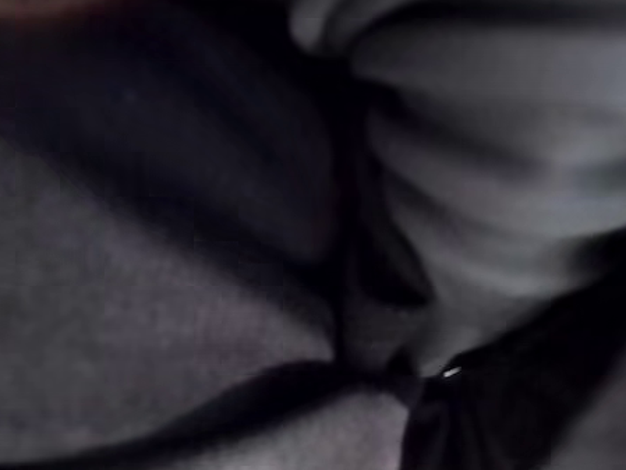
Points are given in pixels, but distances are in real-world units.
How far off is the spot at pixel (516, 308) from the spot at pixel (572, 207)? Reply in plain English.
~1.9 centimeters

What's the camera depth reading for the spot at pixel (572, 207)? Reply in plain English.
Its depth is about 6.4 centimeters.

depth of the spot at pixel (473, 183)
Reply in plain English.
Its depth is about 6.8 centimeters.

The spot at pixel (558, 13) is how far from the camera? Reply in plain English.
I'd say 6.9 centimeters.

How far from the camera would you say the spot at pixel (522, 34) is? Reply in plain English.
About 7.2 centimeters from the camera.

